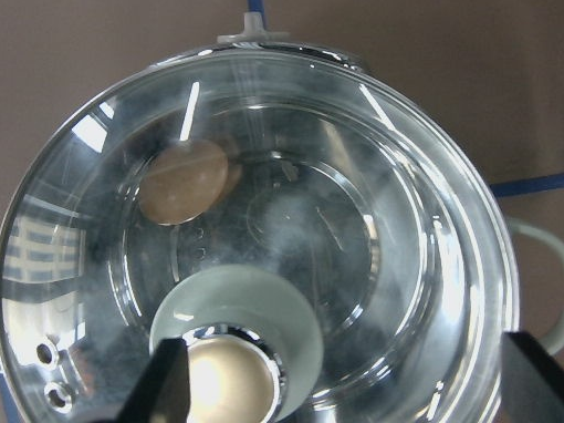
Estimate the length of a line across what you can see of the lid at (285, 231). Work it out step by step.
Actual size ≈ 22.7 cm
Edge pixels: (1, 230), (507, 232)
Apparent size = √((507 - 1)² + (232 - 230)²) = 506 px
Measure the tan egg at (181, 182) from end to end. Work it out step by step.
Actual size ≈ 5.6 cm
Edge pixels: (155, 221), (211, 142)
Apparent size = √((211 - 155)² + (221 - 142)²) = 97 px
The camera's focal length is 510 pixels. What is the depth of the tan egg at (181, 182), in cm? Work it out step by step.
Distance = focal length × actual size / apparent size = 510 × 5.6 / 97 = 29.4 cm
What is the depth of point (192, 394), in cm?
17.8
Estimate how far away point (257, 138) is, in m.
0.31
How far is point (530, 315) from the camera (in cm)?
36.3
